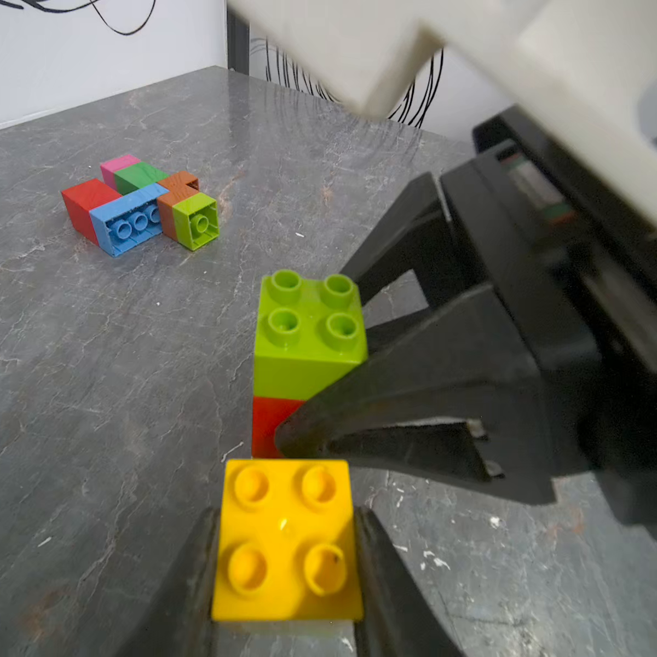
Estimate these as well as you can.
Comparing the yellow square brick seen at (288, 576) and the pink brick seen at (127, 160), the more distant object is the pink brick.
